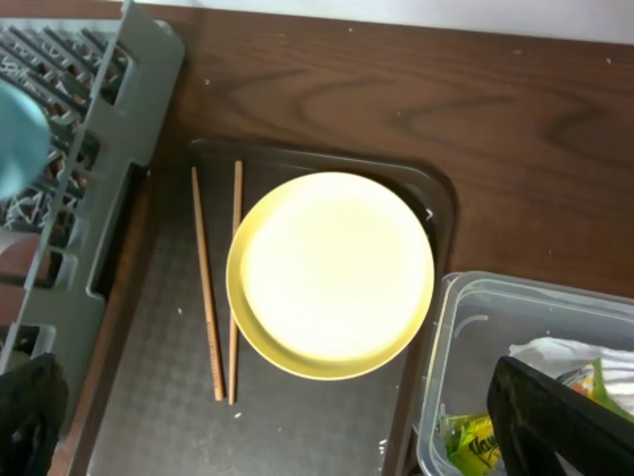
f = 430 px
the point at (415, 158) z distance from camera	418 mm
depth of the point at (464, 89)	426 mm
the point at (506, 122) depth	410 mm
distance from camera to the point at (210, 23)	504 mm
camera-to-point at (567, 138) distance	397 mm
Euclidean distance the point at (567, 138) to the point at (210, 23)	401 mm
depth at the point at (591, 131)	395 mm
